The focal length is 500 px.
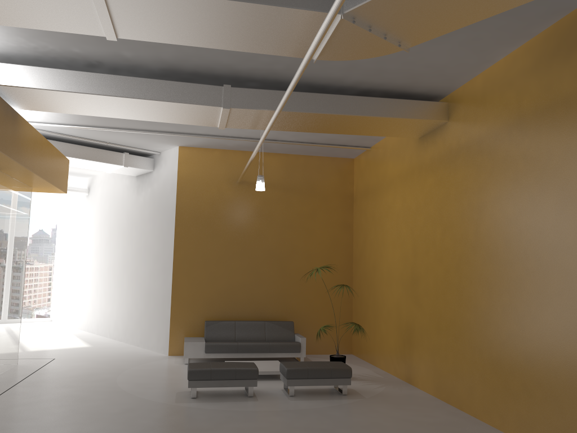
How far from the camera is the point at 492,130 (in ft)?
20.8

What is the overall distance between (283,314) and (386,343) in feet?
8.53

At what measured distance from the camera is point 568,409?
4883 millimetres

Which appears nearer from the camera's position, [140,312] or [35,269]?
[140,312]

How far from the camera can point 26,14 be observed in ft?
15.2

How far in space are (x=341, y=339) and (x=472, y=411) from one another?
491 cm

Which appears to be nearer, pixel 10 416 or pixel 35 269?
pixel 10 416

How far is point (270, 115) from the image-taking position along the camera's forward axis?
7.15 m

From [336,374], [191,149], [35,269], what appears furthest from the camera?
[35,269]

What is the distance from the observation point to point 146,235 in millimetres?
11811

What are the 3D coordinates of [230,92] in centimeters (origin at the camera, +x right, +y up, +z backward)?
(-79, 170, -683)

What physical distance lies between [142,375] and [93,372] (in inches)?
35.8

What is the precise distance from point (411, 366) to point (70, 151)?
8.03 meters

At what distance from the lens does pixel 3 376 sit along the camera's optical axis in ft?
26.8

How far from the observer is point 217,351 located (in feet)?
31.6

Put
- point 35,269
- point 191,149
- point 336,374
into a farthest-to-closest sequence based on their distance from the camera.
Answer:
point 35,269
point 191,149
point 336,374

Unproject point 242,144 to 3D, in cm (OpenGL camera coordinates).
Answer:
(-100, 154, -1073)

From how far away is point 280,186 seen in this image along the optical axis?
11.4 m

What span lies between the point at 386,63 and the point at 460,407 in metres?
4.71

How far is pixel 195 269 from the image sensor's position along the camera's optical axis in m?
10.8

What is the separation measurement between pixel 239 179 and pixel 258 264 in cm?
193

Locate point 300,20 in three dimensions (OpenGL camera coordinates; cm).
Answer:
(11, 181, -461)

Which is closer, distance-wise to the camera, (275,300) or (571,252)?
(571,252)
